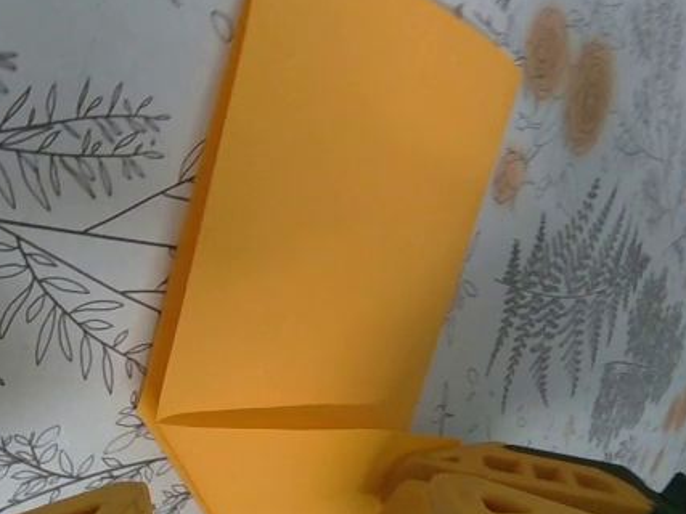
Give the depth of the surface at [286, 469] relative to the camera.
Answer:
Maybe 0.149 m.
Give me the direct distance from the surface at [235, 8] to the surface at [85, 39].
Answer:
They're about 0.030 m apart.
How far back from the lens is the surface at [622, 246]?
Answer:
Approximately 0.304 m.
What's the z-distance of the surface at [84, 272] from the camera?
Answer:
Estimated at 0.104 m.
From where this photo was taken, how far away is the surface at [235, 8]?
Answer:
Estimated at 0.115 m.
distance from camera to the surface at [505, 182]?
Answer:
0.206 m.
